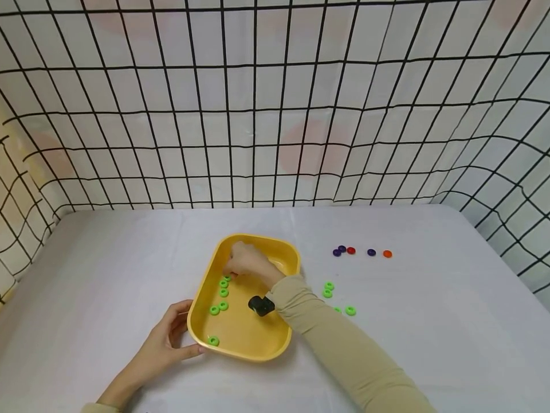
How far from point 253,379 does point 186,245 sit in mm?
323

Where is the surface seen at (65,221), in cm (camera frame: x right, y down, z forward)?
(-51.9, 4.2, 62.4)

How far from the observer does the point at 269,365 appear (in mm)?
430

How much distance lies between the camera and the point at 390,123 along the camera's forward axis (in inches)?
22.95

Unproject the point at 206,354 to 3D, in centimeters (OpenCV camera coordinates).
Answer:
(-10.7, 25.9, 42.2)

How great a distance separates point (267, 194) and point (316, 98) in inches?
10.47

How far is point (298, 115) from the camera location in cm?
55.9

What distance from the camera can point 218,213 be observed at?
0.690 meters

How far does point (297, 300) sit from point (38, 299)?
0.478 m

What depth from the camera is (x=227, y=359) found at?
0.425 m

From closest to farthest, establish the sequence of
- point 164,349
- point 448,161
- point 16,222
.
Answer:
point 164,349 < point 16,222 < point 448,161

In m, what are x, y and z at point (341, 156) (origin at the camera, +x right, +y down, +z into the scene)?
(0.141, -0.118, 0.624)

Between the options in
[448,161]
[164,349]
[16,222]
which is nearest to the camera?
[164,349]

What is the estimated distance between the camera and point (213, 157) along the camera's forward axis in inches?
23.73

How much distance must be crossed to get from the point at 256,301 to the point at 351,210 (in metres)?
0.381

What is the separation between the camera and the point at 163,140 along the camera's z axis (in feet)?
1.806

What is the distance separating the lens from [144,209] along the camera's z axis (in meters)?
0.671

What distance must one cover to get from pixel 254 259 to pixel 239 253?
0.132 ft

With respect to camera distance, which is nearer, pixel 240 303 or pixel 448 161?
pixel 240 303

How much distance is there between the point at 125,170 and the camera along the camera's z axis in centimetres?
59.2

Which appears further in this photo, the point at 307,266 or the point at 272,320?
the point at 307,266

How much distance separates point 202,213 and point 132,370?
1.301 ft

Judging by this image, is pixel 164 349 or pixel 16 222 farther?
pixel 16 222
